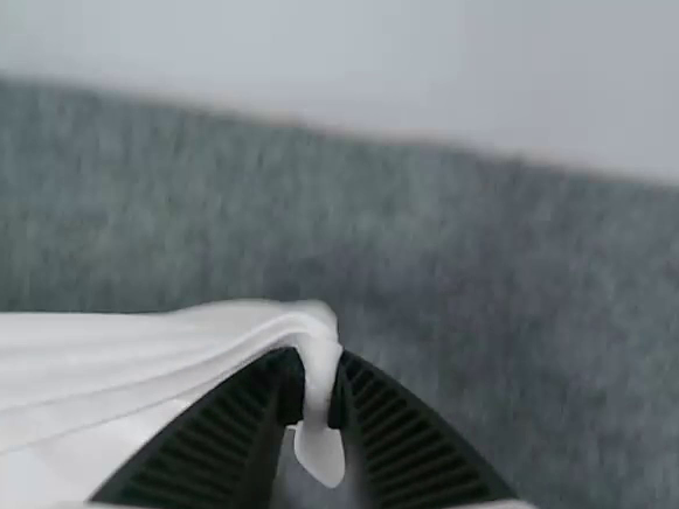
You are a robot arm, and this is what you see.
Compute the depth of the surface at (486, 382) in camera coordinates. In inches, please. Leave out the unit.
10.7

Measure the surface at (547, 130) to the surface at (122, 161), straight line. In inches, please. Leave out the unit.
9.9

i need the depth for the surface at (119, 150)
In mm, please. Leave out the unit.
302

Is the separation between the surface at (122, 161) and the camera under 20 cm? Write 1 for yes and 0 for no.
0

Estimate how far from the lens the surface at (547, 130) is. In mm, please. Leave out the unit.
323

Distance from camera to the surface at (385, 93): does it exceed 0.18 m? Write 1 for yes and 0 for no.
1

